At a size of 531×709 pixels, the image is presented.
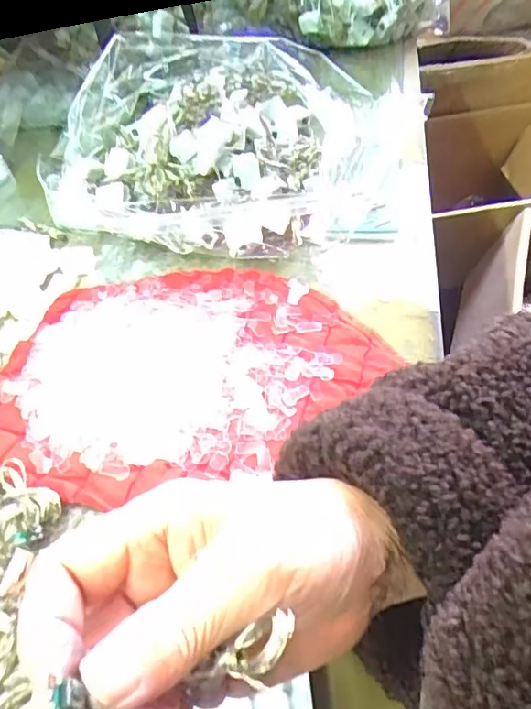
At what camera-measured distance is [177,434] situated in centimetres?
33.9

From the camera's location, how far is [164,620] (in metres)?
0.162

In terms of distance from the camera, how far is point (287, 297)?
41.3cm

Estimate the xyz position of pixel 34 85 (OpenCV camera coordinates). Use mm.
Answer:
(-267, -310, 653)

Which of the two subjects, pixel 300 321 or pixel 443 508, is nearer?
pixel 443 508

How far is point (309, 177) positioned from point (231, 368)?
201 millimetres

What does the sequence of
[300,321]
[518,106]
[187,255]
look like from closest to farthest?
[300,321], [187,255], [518,106]

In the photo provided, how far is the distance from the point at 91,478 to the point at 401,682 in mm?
193

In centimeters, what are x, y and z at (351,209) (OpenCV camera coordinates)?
(6.8, -11.6, 45.0)

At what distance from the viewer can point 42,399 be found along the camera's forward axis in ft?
1.213

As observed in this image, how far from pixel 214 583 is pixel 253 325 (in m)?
0.248

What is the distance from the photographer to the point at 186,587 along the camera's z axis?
0.170 m

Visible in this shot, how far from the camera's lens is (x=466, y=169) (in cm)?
100.1

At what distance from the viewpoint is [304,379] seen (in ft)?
1.191

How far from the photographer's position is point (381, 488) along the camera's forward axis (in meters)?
0.196

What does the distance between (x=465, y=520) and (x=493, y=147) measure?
37.68 inches

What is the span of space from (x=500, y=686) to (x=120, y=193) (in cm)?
44.8

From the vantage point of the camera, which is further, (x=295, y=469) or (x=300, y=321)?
(x=300, y=321)

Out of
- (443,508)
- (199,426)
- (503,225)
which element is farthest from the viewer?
(503,225)

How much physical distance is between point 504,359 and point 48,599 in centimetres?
19.5

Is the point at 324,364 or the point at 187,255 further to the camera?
the point at 187,255

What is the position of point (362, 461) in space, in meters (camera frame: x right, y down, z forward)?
(0.035, 0.038, 0.202)

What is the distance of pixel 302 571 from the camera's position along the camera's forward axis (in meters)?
0.171
